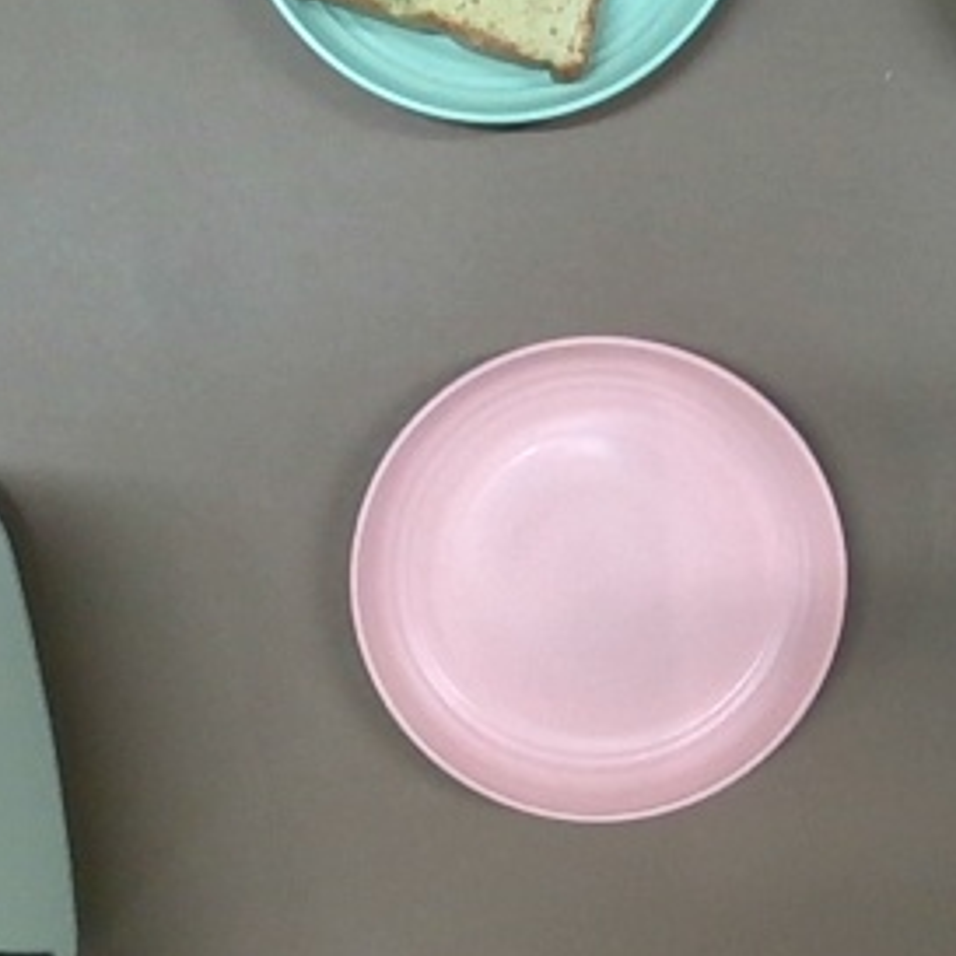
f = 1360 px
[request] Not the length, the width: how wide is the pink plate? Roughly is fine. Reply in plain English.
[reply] To fit around the pink plate, the fingers should spread 20 centimeters.
